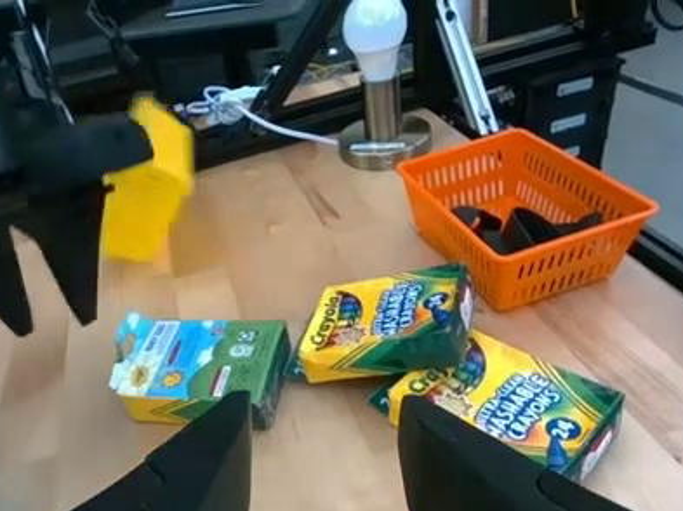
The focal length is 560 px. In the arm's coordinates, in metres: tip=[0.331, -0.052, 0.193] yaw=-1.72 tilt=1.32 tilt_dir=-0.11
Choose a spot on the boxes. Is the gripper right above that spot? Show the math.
Boxes: at (204, 364)
Going straight down, the gripper lands: below the picture
Offset right in the picture: about -0.077 m
Offset up in the picture: about 0.199 m
Picture right, in the arm's axes = (cos(yaw), sin(yaw)) = (cos(-1.72), sin(-1.72)) = (-0.149, -0.989)
Picture up, in the arm's axes = (-sin(yaw), cos(yaw)) = (0.989, -0.149)
Move = offset right * picture right + offset up * picture up = -0.077 * (-0.149, -0.989) + 0.199 * (0.989, -0.149) = (0.208, 0.047) m
New position = tip + move = (0.331, -0.052) + (0.208, 0.047) = (0.539, -0.005) m
Length of the move = sqrt(0.208^2 + 0.047^2) = 0.213 m
Lined up (within 0.02 m)? 0.213 >= 0.02, so no
